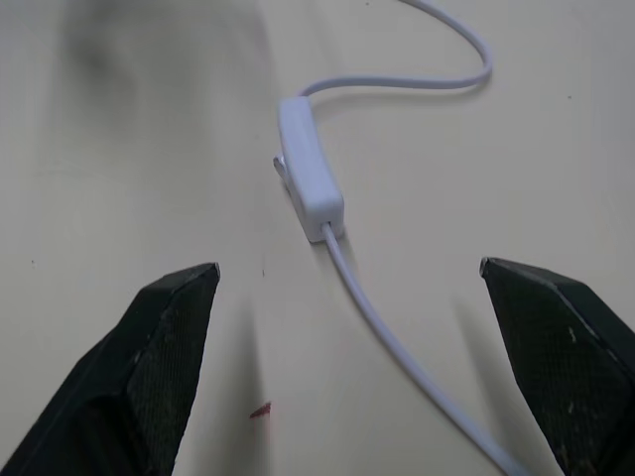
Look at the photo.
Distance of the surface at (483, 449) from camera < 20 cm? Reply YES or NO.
YES
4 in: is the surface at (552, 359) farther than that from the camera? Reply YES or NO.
NO
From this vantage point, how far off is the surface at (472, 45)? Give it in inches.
about 9.3 in
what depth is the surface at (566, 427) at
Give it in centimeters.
about 6.9 cm
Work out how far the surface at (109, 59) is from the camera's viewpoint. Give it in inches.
about 8.2 in
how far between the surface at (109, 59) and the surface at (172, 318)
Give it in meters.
about 0.195 m
